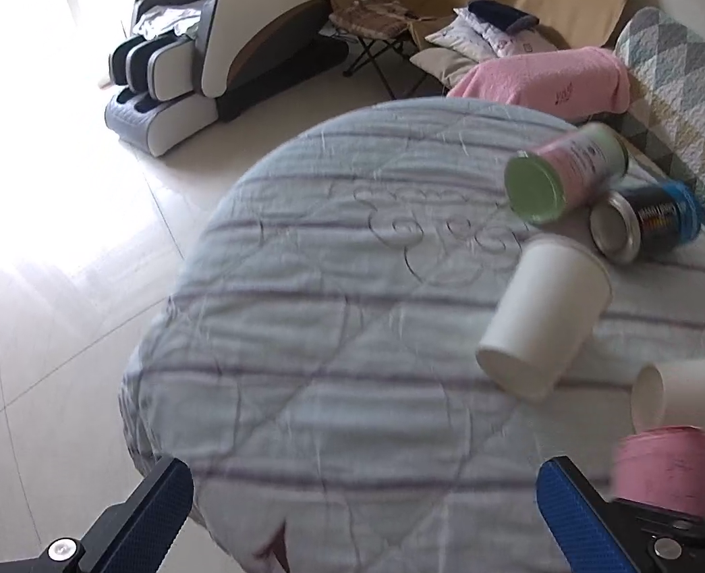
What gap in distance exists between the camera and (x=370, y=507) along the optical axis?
0.208 meters

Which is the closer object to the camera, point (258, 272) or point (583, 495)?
point (583, 495)

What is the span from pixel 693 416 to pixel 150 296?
1258mm

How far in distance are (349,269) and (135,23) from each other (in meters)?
1.930

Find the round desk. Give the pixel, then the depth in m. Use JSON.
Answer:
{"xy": [345, 383], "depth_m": 0.251}

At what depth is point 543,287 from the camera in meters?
0.228

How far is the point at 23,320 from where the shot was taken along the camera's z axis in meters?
1.103

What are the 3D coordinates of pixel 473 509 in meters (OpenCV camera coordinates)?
(0.069, 0.126, 0.205)

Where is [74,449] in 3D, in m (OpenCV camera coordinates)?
(-0.758, 0.409, 0.874)

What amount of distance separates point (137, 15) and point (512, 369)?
6.784ft

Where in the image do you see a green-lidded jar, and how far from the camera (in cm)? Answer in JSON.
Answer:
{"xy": [564, 173], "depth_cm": 28.9}

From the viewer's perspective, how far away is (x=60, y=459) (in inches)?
33.64

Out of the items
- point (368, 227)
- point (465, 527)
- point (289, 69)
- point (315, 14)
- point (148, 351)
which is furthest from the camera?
point (289, 69)

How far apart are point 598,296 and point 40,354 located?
140.6 cm

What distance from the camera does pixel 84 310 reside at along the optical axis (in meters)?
1.117

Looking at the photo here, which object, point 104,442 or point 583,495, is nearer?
point 583,495

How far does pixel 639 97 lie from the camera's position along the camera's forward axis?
936 millimetres

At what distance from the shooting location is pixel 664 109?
0.884 meters

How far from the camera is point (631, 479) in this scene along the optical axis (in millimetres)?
135
